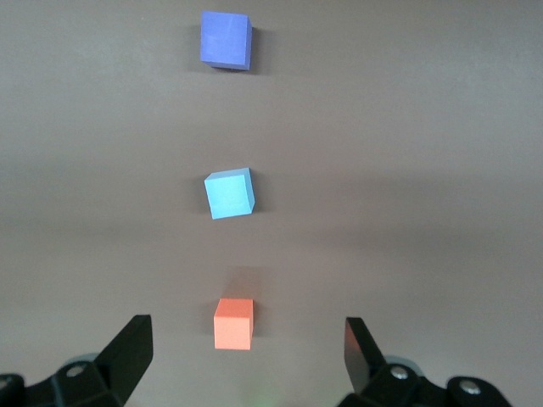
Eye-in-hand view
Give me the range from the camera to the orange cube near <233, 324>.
548 mm, roughly.
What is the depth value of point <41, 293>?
The camera is 606 mm from point <41, 293>.
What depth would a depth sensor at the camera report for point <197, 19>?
Depth: 476 mm.
